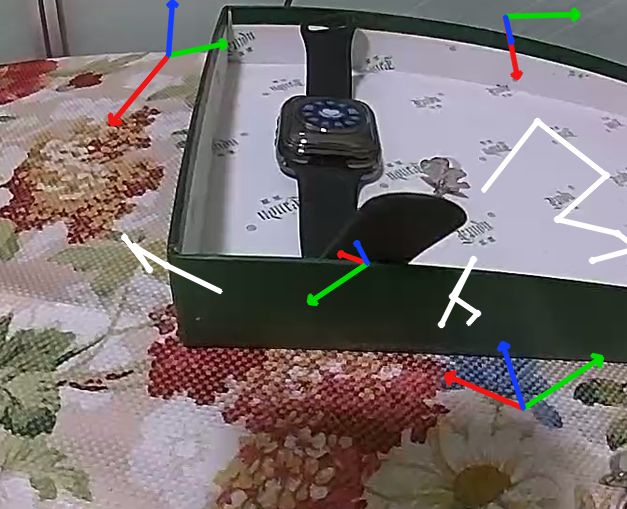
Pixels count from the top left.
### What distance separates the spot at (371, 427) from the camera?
~14.7cm

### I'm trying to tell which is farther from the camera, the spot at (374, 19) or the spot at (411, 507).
The spot at (374, 19)

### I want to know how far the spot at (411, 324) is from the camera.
~15.6cm

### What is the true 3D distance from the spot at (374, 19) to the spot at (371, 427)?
~23.4cm

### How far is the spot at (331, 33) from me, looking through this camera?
~27.1cm

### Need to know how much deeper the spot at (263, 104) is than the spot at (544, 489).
~13.6cm

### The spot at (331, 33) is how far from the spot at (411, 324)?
~17.4cm

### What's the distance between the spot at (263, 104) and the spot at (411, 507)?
~20.2cm

